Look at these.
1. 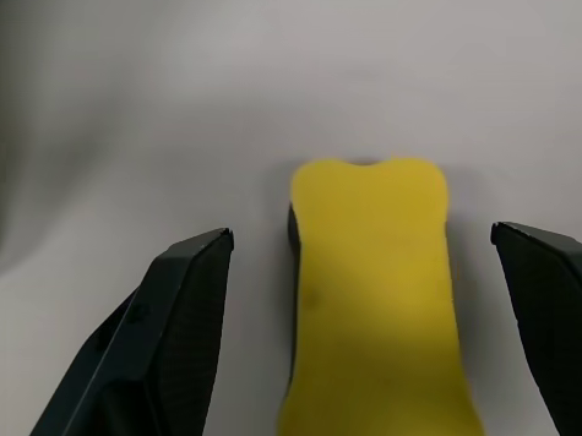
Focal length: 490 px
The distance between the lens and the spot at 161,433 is 6.6 centimetres.
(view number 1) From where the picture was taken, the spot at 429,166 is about 11.8 centimetres away.
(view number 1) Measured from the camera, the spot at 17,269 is 13.0 centimetres away.
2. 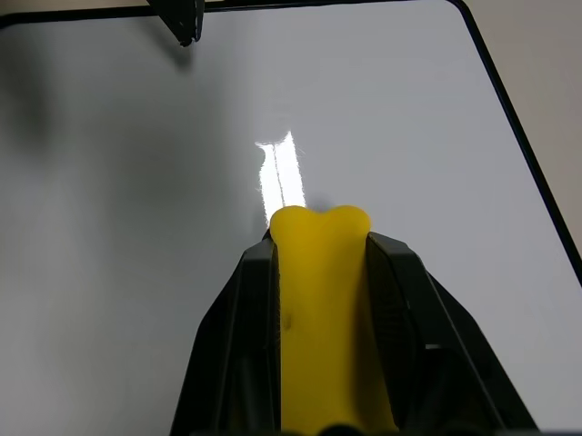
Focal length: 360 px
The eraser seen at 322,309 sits 8.9 centimetres from the camera.
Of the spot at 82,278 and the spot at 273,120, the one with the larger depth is the spot at 273,120.
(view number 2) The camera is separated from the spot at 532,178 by 13.7 centimetres.
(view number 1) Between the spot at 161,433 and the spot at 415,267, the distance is 6.4 centimetres.
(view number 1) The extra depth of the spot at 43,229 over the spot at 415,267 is 2.6 centimetres.
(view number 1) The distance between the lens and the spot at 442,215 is 11.3 centimetres.
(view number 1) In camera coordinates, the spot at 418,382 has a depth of 9.6 centimetres.
